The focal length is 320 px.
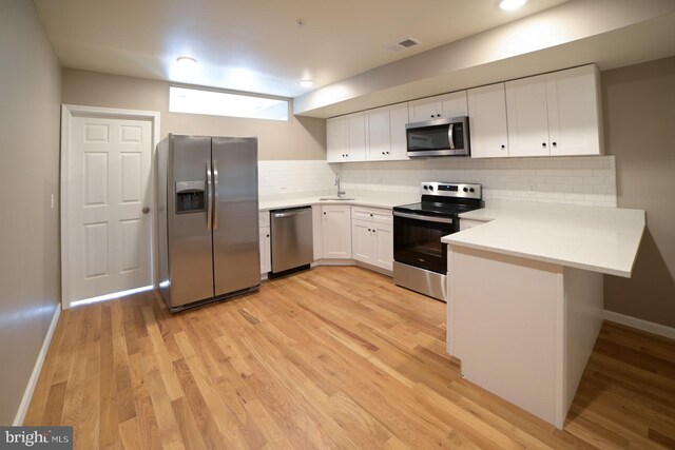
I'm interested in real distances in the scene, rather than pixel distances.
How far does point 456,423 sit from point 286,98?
446cm

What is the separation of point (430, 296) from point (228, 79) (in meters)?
3.37

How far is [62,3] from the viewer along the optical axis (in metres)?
2.16

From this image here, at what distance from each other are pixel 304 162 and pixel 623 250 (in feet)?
13.3

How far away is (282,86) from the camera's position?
4188 mm

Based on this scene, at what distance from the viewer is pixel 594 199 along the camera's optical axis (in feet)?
9.11

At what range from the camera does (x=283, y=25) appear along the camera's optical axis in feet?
8.28

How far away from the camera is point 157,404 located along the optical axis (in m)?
1.90

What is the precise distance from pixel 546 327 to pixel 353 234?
9.48 feet

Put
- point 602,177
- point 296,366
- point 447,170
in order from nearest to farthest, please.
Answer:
point 296,366
point 602,177
point 447,170

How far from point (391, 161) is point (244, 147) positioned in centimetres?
208

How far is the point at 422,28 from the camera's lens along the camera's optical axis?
102 inches

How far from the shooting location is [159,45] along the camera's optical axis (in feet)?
9.21

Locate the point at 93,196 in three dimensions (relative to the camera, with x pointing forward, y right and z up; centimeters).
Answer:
(350, -265, 31)

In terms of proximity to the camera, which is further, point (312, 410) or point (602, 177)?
point (602, 177)

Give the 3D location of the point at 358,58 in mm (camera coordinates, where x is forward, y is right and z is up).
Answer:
(3215, 205, 1659)

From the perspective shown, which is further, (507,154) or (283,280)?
(283,280)

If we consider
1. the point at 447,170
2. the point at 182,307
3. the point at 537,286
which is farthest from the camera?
the point at 447,170

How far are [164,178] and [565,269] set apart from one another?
3.44m

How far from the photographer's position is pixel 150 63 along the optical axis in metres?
3.21

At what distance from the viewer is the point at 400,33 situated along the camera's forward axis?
2.66m

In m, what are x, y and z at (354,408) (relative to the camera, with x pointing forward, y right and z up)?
(1.84, 0.10, -1.05)
